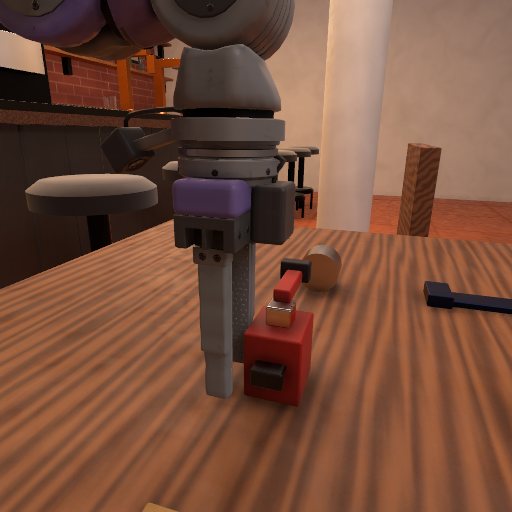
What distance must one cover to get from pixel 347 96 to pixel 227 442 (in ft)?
7.66

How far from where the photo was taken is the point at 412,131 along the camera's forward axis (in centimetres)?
598.7

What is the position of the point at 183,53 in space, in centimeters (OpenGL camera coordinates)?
(-3.8, 10.5, -19.9)

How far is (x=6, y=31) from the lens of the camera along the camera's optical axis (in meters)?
1.56

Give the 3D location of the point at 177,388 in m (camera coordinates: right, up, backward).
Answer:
(-0.063, -0.106, -0.306)

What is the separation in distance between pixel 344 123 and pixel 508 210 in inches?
162.90

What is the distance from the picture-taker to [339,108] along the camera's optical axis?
2.29 meters

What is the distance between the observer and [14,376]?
31.8 cm

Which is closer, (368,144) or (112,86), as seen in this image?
(368,144)

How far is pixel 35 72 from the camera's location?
1713mm

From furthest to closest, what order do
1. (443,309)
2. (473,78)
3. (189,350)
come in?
(473,78) → (443,309) → (189,350)

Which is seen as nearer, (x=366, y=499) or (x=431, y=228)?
(x=366, y=499)

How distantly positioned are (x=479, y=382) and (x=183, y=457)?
24.4 centimetres

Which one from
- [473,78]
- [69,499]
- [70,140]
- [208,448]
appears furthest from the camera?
[473,78]

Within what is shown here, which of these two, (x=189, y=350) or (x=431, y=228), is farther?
(x=431, y=228)

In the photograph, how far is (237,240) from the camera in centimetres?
21.6

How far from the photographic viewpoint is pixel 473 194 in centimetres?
598.5

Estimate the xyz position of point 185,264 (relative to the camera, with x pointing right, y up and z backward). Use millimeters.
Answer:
(-109, -13, -592)

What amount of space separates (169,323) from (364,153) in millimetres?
2199

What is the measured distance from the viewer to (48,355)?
0.35 m

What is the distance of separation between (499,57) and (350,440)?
6.80 meters

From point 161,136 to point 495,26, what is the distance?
268.93 inches

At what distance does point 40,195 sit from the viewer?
120.4cm
